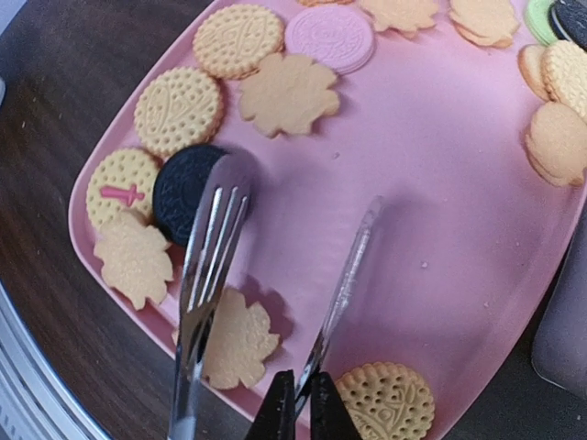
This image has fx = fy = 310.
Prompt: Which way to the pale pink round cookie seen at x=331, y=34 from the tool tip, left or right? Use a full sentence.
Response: Aligning the TCP with the pale pink round cookie seen at x=331, y=34 requires a shift to the right.

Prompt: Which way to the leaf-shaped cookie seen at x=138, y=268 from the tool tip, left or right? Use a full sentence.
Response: Aligning the TCP with the leaf-shaped cookie seen at x=138, y=268 requires a shift to the left.

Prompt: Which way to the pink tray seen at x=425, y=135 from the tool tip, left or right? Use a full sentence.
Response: Aligning the TCP with the pink tray requires a shift to the right.

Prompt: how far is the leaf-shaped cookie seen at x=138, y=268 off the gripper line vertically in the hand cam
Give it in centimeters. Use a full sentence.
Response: In the gripper's own frame, the leaf-shaped cookie seen at x=138, y=268's up/down displacement from the approach line is 1.7 cm up.

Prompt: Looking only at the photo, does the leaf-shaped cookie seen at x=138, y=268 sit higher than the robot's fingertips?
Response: Yes.

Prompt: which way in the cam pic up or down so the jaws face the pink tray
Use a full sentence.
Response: In the camera picture, the jaws need to travel toward the pink tray by going up.

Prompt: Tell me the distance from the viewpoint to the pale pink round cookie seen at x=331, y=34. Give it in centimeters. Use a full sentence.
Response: From the look of it, the pale pink round cookie seen at x=331, y=34 is 13.5 cm from the camera.

